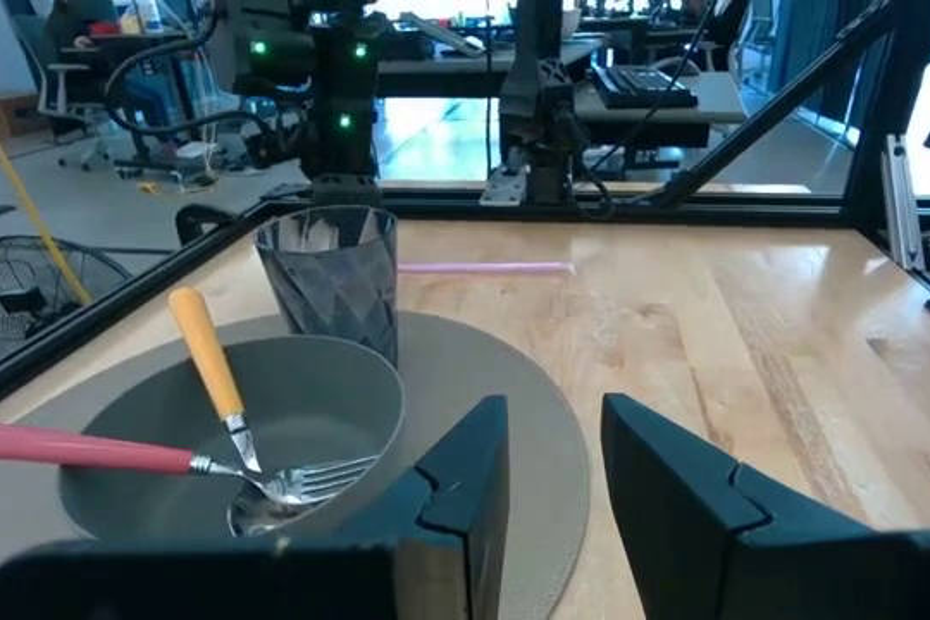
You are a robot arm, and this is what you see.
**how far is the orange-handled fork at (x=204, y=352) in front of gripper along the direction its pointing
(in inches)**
8.2in

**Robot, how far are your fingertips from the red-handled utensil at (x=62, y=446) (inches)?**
10.2in

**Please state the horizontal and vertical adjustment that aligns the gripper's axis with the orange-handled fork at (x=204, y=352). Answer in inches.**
left 7.4in and down 3.0in

